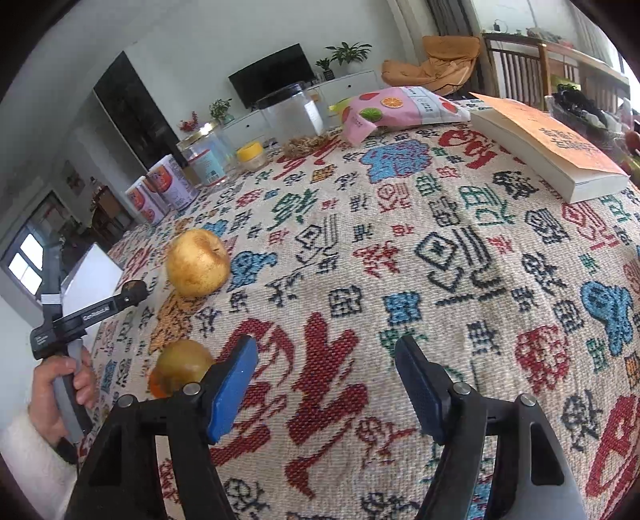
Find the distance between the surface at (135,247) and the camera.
about 0.473 metres
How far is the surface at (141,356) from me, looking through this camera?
about 0.214 metres
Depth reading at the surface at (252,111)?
about 2.268 metres
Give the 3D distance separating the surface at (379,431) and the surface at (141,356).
about 0.261 metres
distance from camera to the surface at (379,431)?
about 0.107 metres
